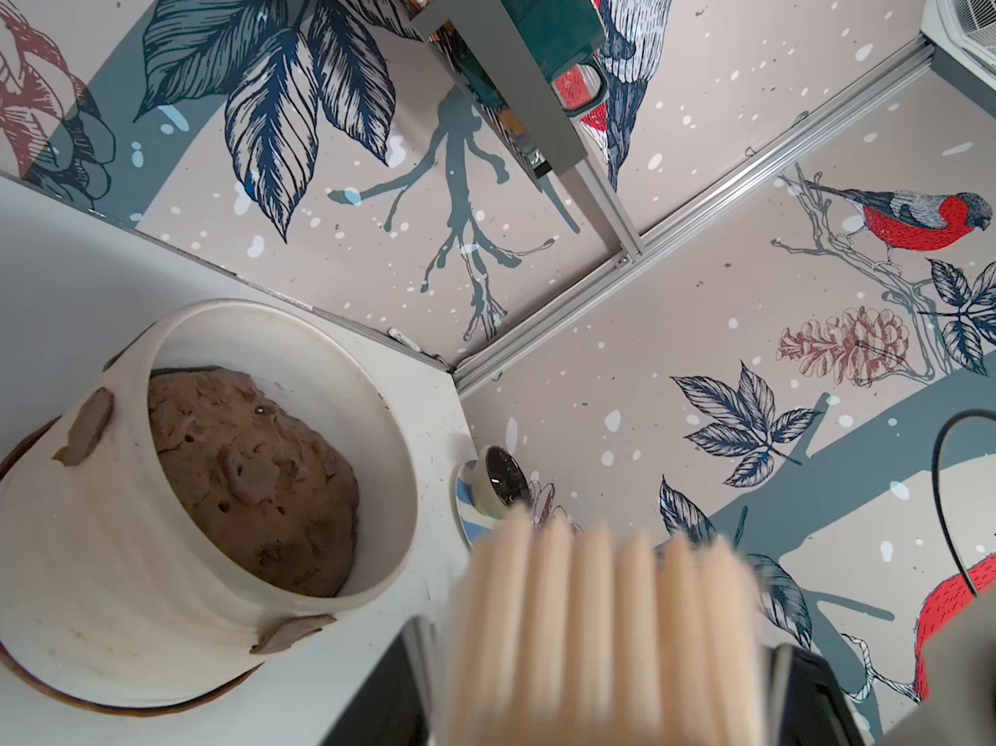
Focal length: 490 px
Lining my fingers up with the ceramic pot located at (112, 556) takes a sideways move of 8.2 inches left.
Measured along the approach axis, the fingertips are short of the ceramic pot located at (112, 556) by 4.2 inches.
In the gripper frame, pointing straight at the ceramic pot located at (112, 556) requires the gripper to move down.
